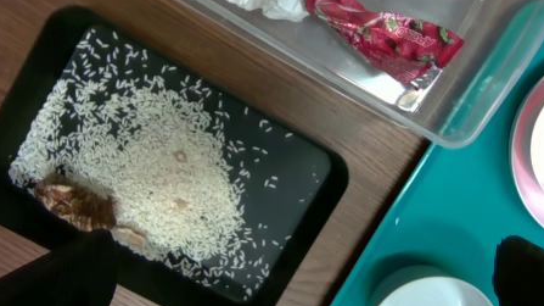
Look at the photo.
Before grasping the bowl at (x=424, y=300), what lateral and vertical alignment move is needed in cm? Right: 11.1 cm; down: 25.3 cm.
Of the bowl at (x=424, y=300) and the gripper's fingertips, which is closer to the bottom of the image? The bowl at (x=424, y=300).
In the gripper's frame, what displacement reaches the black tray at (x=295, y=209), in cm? Left: 1.1 cm; down: 16.9 cm; forward: 21.8 cm.
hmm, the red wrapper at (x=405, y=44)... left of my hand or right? Right.
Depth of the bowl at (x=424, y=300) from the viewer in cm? About 37.4 cm.
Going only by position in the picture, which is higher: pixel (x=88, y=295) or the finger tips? The finger tips.
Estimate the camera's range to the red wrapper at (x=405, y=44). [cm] About 30.6 cm.
